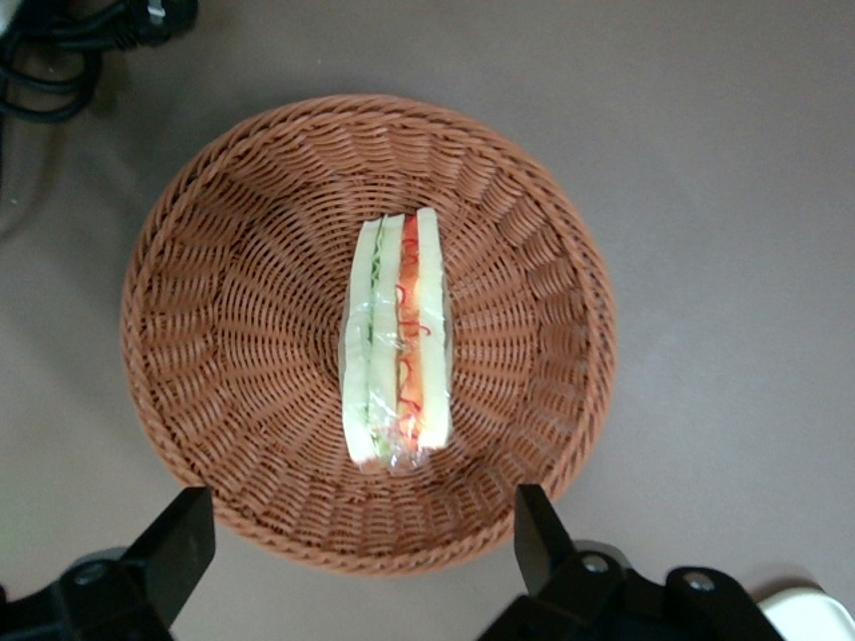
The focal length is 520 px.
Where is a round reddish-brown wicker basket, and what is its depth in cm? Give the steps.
Pixel: (235, 286)
Edges: (122, 334), (613, 334)
Size in the image = 613 - 122 = 491 px
True size ≈ 28.9 cm
Depth = focal length × true size / size in the image = 520 × 28.9 / 491 = 30.6 cm
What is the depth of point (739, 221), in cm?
33.6
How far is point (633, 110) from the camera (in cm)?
32.4
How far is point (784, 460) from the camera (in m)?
0.370
